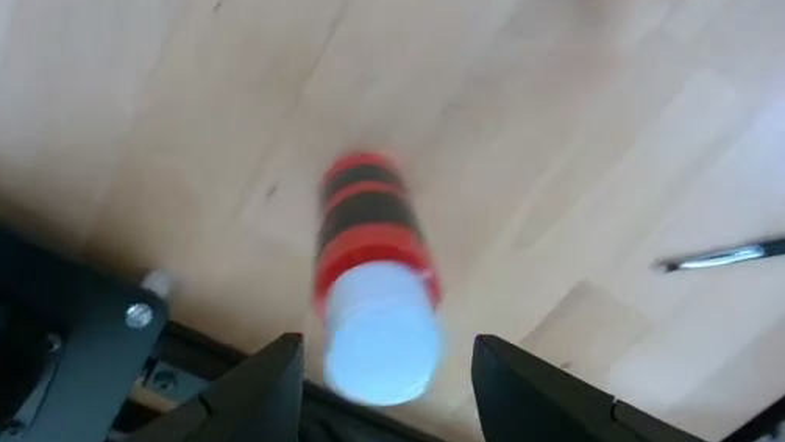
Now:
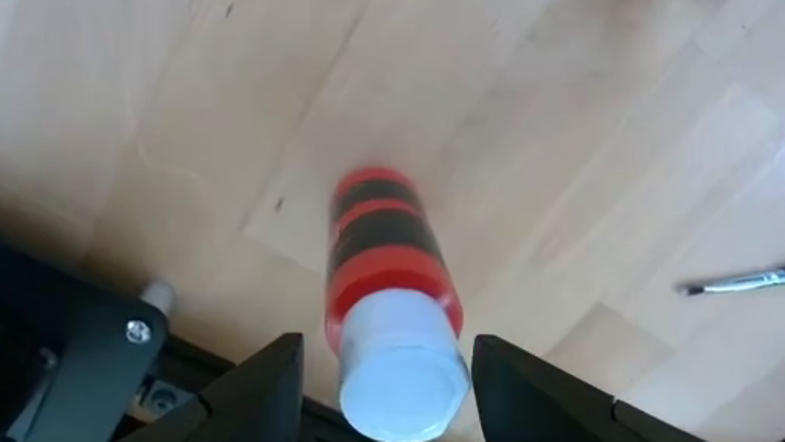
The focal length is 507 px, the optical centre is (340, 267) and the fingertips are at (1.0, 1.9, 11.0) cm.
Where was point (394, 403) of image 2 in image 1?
[375, 367]
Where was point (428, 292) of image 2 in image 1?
[409, 266]
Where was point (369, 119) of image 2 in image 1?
[354, 107]
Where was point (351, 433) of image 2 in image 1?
[346, 411]
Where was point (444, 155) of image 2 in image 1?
[427, 139]
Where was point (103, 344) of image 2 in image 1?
[106, 329]
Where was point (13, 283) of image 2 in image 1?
[18, 271]
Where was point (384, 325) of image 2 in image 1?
[365, 294]
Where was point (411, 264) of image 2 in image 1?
[393, 240]
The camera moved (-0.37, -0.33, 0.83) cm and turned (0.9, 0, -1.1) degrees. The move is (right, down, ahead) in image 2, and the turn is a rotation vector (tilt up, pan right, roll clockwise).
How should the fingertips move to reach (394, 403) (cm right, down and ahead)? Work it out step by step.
Match in image 1: (375, 367)
Lens distortion: small
With the camera's turn undone = (375, 367) rotated by (-0.9, 0, 1.1) degrees = (373, 376)
Disparity in y = 376 - 403 = -27 px
Pixels from centre = 376 - 267 = 109 px
Depth = (focal length · move down - pixels from centre · move ahead) / disparity = (507 · (-0.33) - 109 · 0.83) / (-27) = (-167.31 - 90.47) / (-27) = -257.78 / (-27) = 9.5 cm
Right of the camera = (x - centre x) · depth / focal length = (394 - 340) · 9.5 / 507 = 1.0 cm
Down from the camera = (y - centre y) · depth / focal length = (403 - 267) · 9.5 / 507 = 2.5 cm
Offset = (right, down, depth) - fingertips = (1.0, 2.5, 9.5) - (1.0, 1.9, 11.0) = (0.0, 0.6, -1.5) cm
Between the fingers? yes
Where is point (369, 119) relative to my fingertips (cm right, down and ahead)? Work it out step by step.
Match in image 1: (354, 107)
Lens distortion: small
With the camera's turn undone = (354, 107) rotated by (-0.9, 0, 1.1) degrees = (357, 116)
Disparity in x = 357 - 369 = -12 px
Pixels from centre = 357 - 340 = 17 px
Depth = (focal length · move right - pixels from centre · move ahead) / disparity = (507 · (-0.37) - 17 · 0.83) / (-12) = (-187.59 - 14.11) / (-12) = -201.7 / (-12) = 16.8 cm
Right of the camera = (x - centre x) · depth / focal length = (369 - 340) · 16.8 / 507 = 1.0 cm
Down from the camera = (y - centre y) · depth / focal length = (119 - 267) · 16.8 / 507 = -4.9 cm
Offset = (right, down, depth) - fingertips = (1.0, -4.9, 16.8) - (1.0, 1.9, 11.0) = (0.0, -6.8, 5.8) cm
Between the fingers? no
